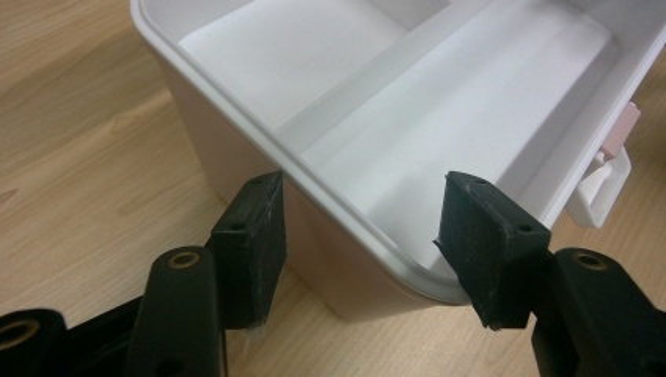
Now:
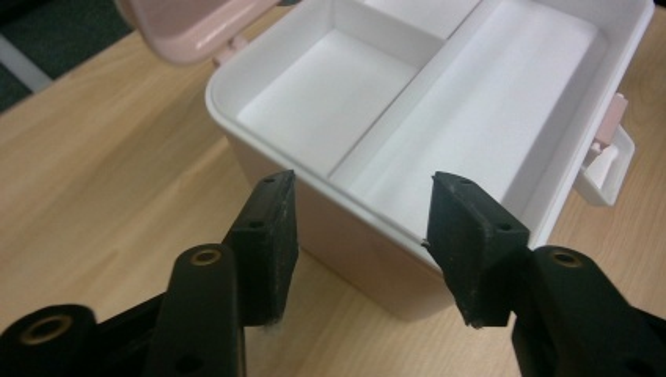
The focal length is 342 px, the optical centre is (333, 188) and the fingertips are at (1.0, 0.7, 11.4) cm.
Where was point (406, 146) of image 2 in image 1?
[382, 120]
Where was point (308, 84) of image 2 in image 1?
[278, 23]
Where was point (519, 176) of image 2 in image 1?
[507, 176]
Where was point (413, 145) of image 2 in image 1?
[391, 120]
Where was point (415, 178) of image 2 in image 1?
[387, 158]
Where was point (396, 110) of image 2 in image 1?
[378, 75]
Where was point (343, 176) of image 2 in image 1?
[297, 138]
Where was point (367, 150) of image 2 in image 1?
[334, 114]
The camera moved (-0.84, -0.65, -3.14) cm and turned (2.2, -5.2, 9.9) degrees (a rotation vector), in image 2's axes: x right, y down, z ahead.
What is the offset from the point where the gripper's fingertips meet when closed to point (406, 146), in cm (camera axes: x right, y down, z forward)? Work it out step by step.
In image 1: (382, 120)
Lens distortion: small
Without the rotation = (382, 120) rotated by (-2.2, 5.2, -9.9) degrees = (402, 122)
Disparity in y = 122 - 146 = -24 px
Pixels from centre = 122 - 188 = -66 px
Depth = (focal length · move down - pixels from centre · move ahead) / disparity = (342 · (-0.65) - (-66) · (-3.14)) / (-24) = (-222.3 - 207.24) / (-24) = -429.54 / (-24) = 17.9 cm
Right of the camera = (x - centre x) · depth / focal length = (406 - 333) · 17.9 / 342 = 3.8 cm
Down from the camera = (y - centre y) · depth / focal length = (146 - 188) · 17.9 / 342 = -2.2 cm
Offset = (right, down, depth) - fingertips = (3.8, -2.2, 17.9) - (1.0, 0.7, 11.4) = (2.8, -2.9, 6.5) cm
Between the fingers? no
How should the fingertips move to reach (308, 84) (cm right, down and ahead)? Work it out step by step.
In image 1: (278, 23)
Lens distortion: small
Without the rotation = (278, 23) rotated by (-2.2, 5.2, -9.9) degrees = (284, 50)
Disparity in y = 50 - 84 = -34 px
Pixels from centre = 50 - 188 = -138 px
Depth = (focal length · move down - pixels from centre · move ahead) / disparity = (342 · (-0.65) - (-138) · (-3.14)) / (-34) = (-222.3 - 433.32) / (-34) = -655.62 / (-34) = 19.3 cm
Right of the camera = (x - centre x) · depth / focal length = (308 - 333) · 19.3 / 342 = -1.4 cm
Down from the camera = (y - centre y) · depth / focal length = (84 - 188) · 19.3 / 342 = -5.9 cm
Offset = (right, down, depth) - fingertips = (-1.4, -5.9, 19.3) - (1.0, 0.7, 11.4) = (-2.4, -6.6, 7.9) cm
Between the fingers? no
